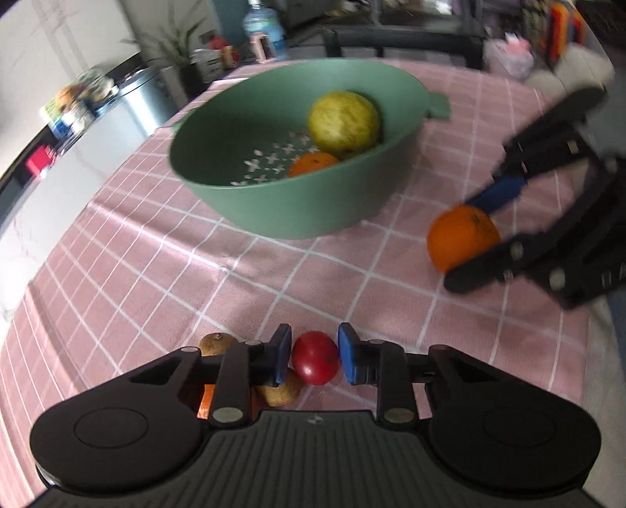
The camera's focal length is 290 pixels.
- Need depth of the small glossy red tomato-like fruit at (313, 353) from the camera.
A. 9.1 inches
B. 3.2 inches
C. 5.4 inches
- C
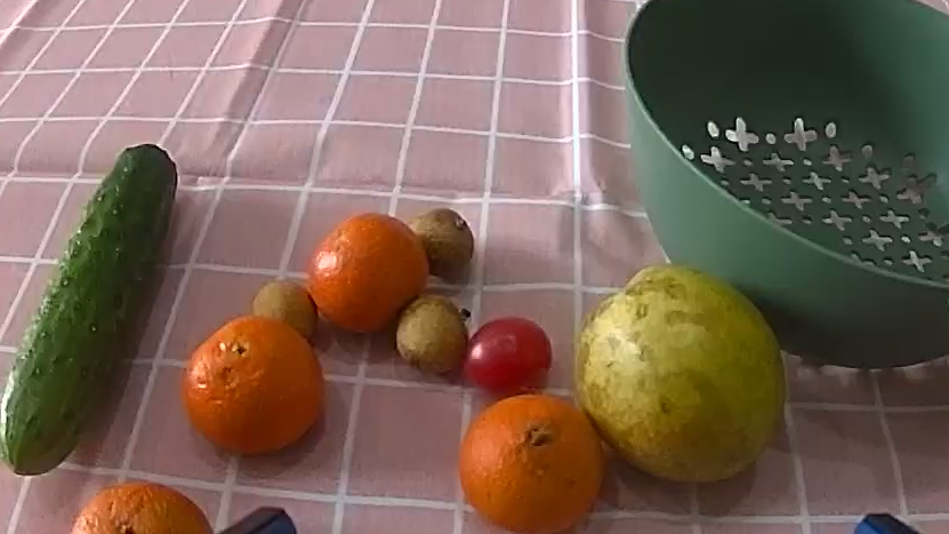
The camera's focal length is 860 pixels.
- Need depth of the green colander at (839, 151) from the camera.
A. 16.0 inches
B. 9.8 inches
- A
